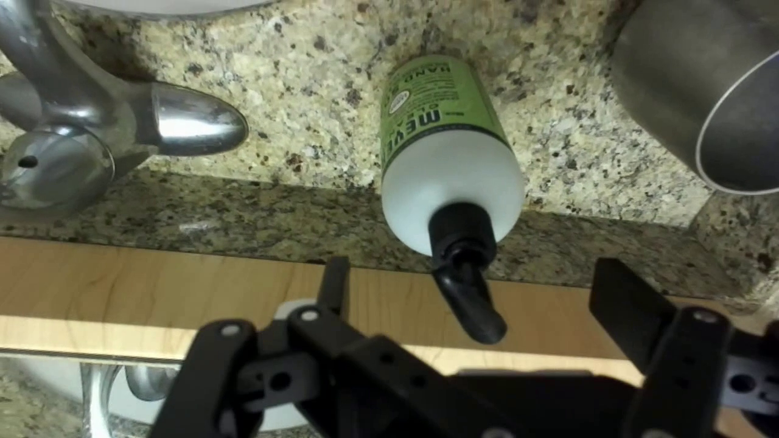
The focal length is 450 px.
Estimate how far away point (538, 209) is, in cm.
36.0
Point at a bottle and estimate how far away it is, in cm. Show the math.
Pixel: (453, 180)
Opposite edges: (381, 199), (523, 199)
Apparent span = 523 - 381 = 142 px
True span ≈ 6.4 cm
Distance from the camera = focal length · true span / apparent span = 450 · 6.4 / 142 = 20.3 cm
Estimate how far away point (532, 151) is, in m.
0.324
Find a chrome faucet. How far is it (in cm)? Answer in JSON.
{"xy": [101, 120], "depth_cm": 24.3}
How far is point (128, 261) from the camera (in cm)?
25.9
